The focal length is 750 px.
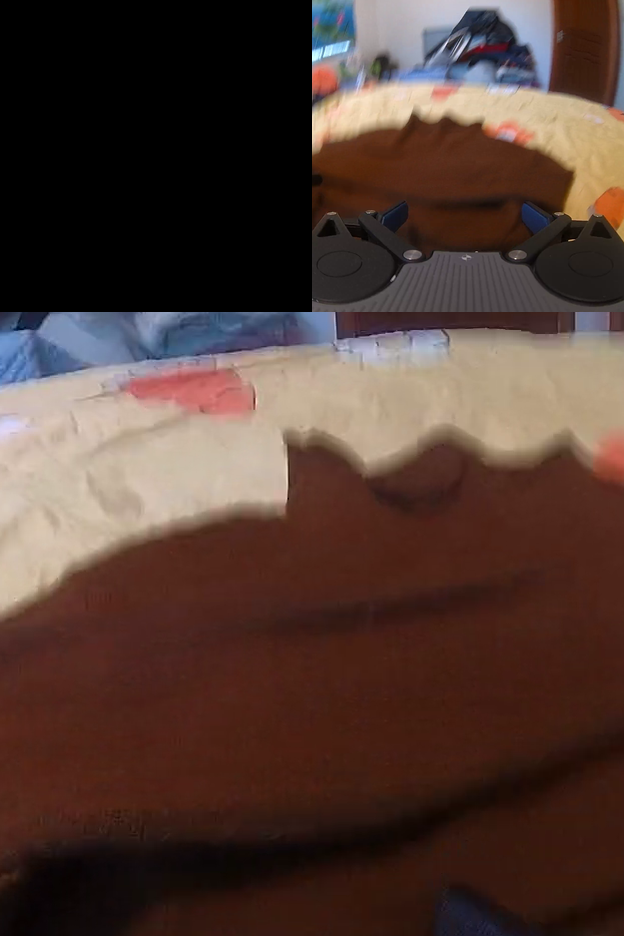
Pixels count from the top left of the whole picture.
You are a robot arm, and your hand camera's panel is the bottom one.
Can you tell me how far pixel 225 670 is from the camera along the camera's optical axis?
0.653 ft

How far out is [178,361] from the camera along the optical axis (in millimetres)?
601

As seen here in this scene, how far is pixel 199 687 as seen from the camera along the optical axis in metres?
0.191

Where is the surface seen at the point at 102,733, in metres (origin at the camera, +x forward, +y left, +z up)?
(0.171, 0.050, -0.025)

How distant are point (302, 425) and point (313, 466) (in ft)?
0.389

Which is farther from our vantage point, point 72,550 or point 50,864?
point 72,550

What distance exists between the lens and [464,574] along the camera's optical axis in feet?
0.839

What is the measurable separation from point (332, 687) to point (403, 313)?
2397 mm

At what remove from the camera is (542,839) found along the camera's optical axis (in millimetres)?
157

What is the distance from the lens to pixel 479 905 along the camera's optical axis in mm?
121

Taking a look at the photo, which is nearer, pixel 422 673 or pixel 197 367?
pixel 422 673

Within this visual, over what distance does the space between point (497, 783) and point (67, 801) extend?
96 mm

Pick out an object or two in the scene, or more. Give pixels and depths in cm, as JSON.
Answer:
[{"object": "dark brown knitted garment", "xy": [411, 708], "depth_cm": 18.8}]

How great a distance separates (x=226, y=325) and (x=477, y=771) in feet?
6.184

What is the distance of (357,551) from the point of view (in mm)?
268

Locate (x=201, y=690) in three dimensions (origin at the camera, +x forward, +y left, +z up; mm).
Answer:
(190, 28, -17)

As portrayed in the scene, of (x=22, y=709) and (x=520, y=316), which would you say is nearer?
(x=22, y=709)

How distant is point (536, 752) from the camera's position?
0.174 metres
